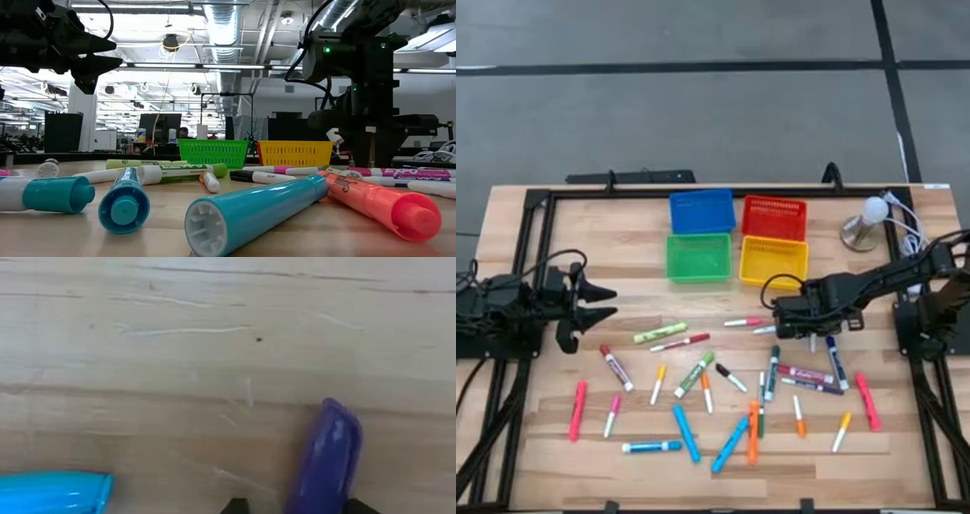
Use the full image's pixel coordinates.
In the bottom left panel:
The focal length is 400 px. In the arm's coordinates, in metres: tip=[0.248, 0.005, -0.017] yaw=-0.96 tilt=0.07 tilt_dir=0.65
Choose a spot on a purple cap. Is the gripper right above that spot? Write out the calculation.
Purple cap: at (324, 472)
Going straight down, the gripper lands at: (295, 512)
Offset right in the image: about 0.006 m
Offset up in the image: about 0.015 m
Image right, in the arm's axes = (cos(yaw), sin(yaw)) = (cos(-0.96), sin(-0.96)) = (0.574, -0.819)
Image up, in the arm's axes = (-sin(yaw), cos(yaw)) = (0.819, 0.574)
Move = offset right * image right + offset up * image up = 0.006 * (0.574, -0.819) + 0.015 * (0.819, 0.574) = (0.016, 0.004) m
Target = tip + move = (0.248, 0.005) + (0.016, 0.004) = (0.264, 0.009) m
Length of the move = sqrt(0.016^2 + 0.004^2) = 0.016 m
Lined up (within 0.02 m)? 0.016 < 0.02, so yes
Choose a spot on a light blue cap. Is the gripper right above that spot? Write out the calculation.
Light blue cap: at (29, 498)
Going straight down, the gripper lands at: (295, 512)
Offset right in the image: about -0.067 m
Offset up in the image: about 0.009 m
Image right, in the arm's axes = (cos(yaw), sin(yaw)) = (cos(-0.96), sin(-0.96)) = (0.574, -0.819)
Image up, in the arm's axes = (-sin(yaw), cos(yaw)) = (0.819, 0.574)
Move = offset right * image right + offset up * image up = -0.067 * (0.574, -0.819) + 0.009 * (0.819, 0.574) = (-0.031, 0.060) m
Target = tip + move = (0.248, 0.005) + (-0.031, 0.060) = (0.217, 0.065) m
Length of the move = sqrt((-0.031)^2 + 0.060^2) = 0.068 m
Lined up (within 0.02 m)? 0.068 >= 0.02, so no
